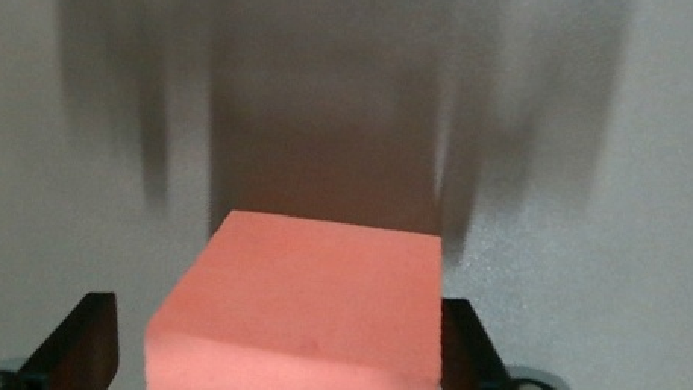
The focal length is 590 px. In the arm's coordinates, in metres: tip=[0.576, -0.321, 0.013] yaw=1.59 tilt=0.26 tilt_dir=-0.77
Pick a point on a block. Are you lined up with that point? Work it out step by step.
Block: pixel (291, 346)
Spot straight below the gripper: (278, 332)
Offset right in the image ≈ 0.013 m
Offset up in the image ≈ 0.026 m (measured in the arm's xy plane; from this camera angle, the point appears below the landing spot)
Image right, in the arm's axes = (cos(yaw), sin(yaw)) = (cos(1.59), sin(1.59)) = (-0.019, 1.000)
Image up, in the arm's axes = (-sin(yaw), cos(yaw)) = (-1.000, -0.019)
Move = offset right × image right + offset up × image up = 0.013 × (-0.019, 1.000) + 0.026 × (-1.000, -0.019) = (-0.026, 0.013) m
Target = tip + move = (0.576, -0.321) + (-0.026, 0.013) = (0.550, -0.308) m
Distance to move = √((-0.026)² + 0.013²) = 0.029 m
Lined up (within 0.02 m)? 0.029 ≥ 0.02, so no
